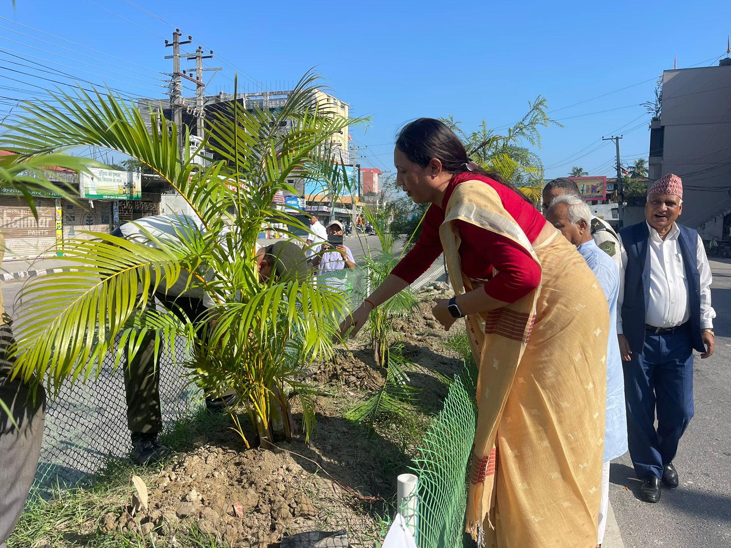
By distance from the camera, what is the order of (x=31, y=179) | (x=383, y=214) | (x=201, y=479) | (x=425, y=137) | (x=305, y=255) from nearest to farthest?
(x=31, y=179), (x=425, y=137), (x=201, y=479), (x=305, y=255), (x=383, y=214)

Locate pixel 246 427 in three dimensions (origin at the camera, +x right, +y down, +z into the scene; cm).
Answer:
(-63, 82, 278)

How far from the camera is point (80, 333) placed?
5.82 ft

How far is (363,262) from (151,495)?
329 cm

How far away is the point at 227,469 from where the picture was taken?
2417 mm

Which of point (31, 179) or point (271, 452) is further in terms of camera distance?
point (271, 452)

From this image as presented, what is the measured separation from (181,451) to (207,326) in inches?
27.7

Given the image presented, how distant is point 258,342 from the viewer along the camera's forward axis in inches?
91.4

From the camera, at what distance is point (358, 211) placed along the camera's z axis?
14.7ft

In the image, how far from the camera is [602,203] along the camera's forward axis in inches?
2042

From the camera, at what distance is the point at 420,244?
242 centimetres

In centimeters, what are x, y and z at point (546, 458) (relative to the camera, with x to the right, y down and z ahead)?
(67, 68, 191)

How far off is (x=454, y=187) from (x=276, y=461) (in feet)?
4.98

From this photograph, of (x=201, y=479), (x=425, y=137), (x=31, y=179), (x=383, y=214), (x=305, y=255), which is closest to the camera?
(x=31, y=179)

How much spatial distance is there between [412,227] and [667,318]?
17.1 feet

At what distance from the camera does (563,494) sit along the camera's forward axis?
1.93 meters

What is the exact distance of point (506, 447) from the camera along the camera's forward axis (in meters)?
1.95

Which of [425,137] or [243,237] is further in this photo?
[243,237]

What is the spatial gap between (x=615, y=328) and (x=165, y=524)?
2376 millimetres

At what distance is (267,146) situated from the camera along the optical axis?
8.71ft

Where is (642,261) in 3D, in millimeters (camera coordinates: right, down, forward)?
(1764, -79, 3304)

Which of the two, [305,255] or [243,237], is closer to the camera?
[243,237]

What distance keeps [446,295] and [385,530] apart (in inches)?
276
